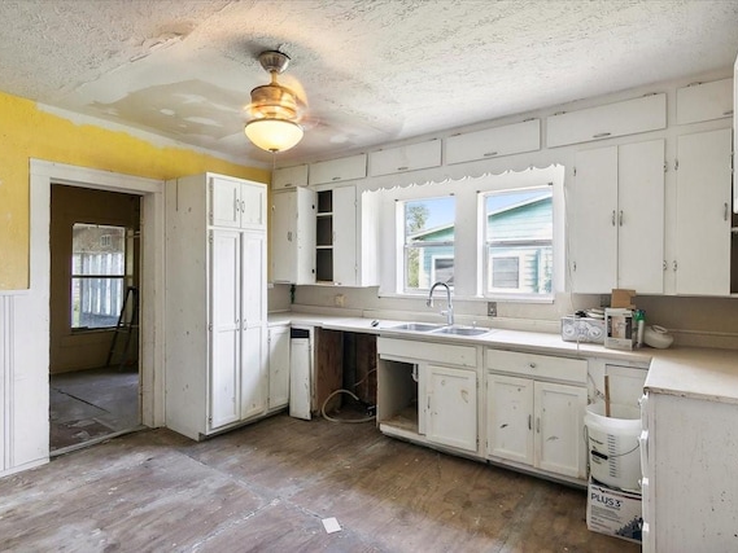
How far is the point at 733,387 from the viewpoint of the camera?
174cm

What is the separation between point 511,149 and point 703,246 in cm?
138

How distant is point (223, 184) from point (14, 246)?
4.72 feet

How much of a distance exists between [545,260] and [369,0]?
233 centimetres

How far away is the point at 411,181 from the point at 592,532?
108 inches

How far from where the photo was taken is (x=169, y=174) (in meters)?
3.67

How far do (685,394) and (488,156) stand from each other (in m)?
2.19

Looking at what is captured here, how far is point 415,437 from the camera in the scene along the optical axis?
3.20 m

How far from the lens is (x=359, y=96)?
287 centimetres

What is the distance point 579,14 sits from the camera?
1979 millimetres

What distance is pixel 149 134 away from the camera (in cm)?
350

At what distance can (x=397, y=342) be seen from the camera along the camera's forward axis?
3317mm

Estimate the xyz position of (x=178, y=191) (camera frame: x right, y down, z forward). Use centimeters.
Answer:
(-160, -72, 349)

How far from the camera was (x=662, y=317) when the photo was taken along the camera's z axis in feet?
9.40

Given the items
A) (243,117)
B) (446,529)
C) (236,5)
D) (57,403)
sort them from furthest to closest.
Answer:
(57,403) > (243,117) > (446,529) > (236,5)

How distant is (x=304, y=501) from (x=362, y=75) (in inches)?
101

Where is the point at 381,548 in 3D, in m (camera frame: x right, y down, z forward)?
(0.06, 1.33, 2.05)

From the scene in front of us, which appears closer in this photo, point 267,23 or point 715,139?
point 267,23

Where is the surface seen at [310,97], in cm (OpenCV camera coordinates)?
(-40, -122, 287)

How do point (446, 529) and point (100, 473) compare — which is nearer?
point (446, 529)

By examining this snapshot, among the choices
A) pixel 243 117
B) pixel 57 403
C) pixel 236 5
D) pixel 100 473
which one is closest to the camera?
pixel 236 5

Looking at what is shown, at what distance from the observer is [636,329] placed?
2649 mm

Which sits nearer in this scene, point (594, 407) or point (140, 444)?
point (594, 407)
